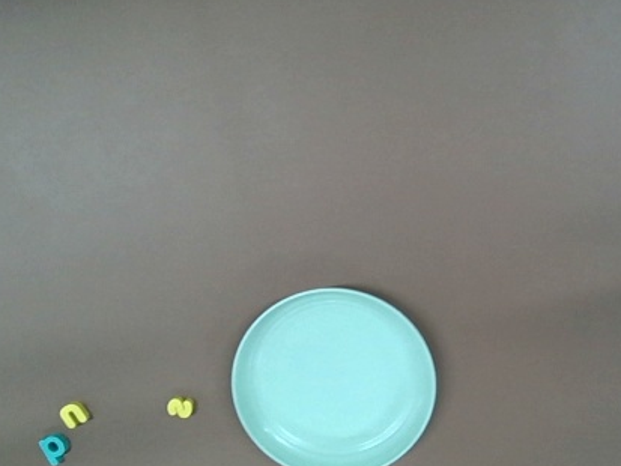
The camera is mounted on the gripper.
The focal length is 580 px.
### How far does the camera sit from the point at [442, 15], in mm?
Roughly 523 mm

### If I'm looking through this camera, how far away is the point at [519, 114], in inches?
Roughly 20.6 in

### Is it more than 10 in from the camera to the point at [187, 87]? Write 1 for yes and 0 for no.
1

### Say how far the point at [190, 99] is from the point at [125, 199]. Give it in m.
Roughly 0.114 m

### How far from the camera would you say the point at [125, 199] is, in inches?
Roughly 23.0 in

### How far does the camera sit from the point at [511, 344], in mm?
Roughly 551 mm

